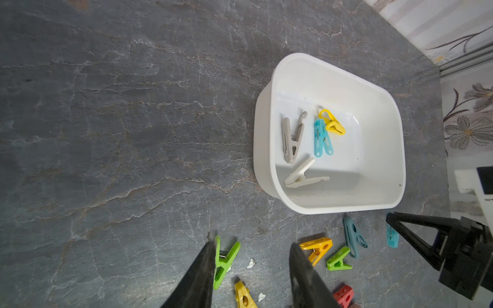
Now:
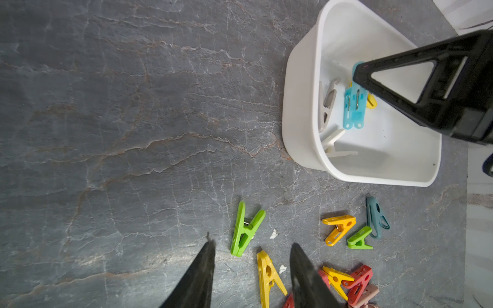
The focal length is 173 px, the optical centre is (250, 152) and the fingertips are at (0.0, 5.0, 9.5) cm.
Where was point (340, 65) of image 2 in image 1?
[307, 99]
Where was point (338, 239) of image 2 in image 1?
[315, 262]
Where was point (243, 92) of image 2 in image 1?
[216, 135]
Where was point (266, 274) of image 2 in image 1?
[243, 304]
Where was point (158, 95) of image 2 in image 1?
[137, 148]
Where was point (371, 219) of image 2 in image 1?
[349, 239]
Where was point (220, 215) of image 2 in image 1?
[197, 251]
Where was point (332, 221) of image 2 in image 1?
[309, 245]
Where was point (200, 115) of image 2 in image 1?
[176, 161]
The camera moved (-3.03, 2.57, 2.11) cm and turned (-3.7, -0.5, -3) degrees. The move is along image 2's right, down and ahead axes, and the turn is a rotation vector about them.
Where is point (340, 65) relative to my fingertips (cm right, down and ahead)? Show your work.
Match in image 1: (307, 99)
Lens distortion: small
With the camera's turn undone = (307, 99) rotated by (3.7, 0.5, 3) degrees = (313, 90)
Disparity in x = 313 − 340 = -27 px
Pixels from centre = 313 − 250 = 63 px
Depth = (focal length × move right − pixels from centre × move ahead) / disparity = (173 × (-3.03) − 63 × 2.11) / (-27) = (-524.19 − 132.93) / (-27) = -657.12 / (-27) = 24.3 cm
Right of the camera ≈ 12.6 cm
Down from the camera ≈ -11.5 cm
Offset = (right, down, depth) − fingertips = (12.6, -11.5, 24.3) − (0.0, 5.0, 9.5) = (12.6, -16.5, 14.8) cm
Would the fingertips close on that exact spot? no
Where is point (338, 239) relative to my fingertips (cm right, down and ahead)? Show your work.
Match in image 1: (315, 262)
Lens distortion: small
With the camera's turn undone = (315, 262) rotated by (3.7, 0.5, 3) degrees = (309, 250)
Disparity in x = 309 − 338 = -29 px
Pixels from centre = 309 − 250 = 59 px
Depth = (focal length × move right − pixels from centre × move ahead) / disparity = (173 × (-3.03) − 59 × 2.11) / (-29) = (-524.19 − 124.49) / (-29) = -648.68 / (-29) = 22.4 cm
Right of the camera ≈ 11.5 cm
Down from the camera ≈ 10.5 cm
Offset = (right, down, depth) − fingertips = (11.5, 10.5, 22.4) − (0.0, 5.0, 9.5) = (11.5, 5.5, 12.9) cm
Would the fingertips close on that exact spot? no
